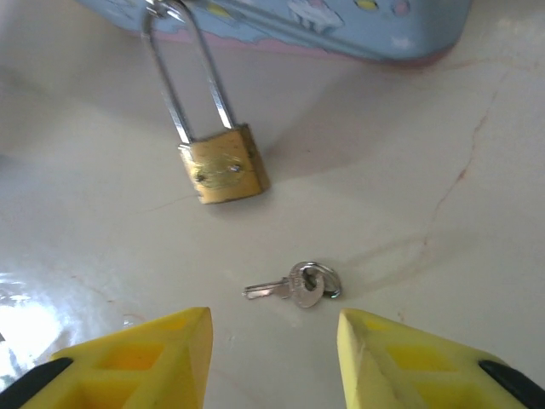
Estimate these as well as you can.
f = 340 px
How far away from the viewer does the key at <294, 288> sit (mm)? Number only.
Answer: 124
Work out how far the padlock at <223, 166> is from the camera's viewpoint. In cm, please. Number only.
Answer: 12.5
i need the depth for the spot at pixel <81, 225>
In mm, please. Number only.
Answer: 192
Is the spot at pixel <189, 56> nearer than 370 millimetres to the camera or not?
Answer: Yes.
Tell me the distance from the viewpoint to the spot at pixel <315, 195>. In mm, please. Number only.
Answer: 123
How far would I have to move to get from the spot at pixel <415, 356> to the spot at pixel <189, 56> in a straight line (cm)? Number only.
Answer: 15.4
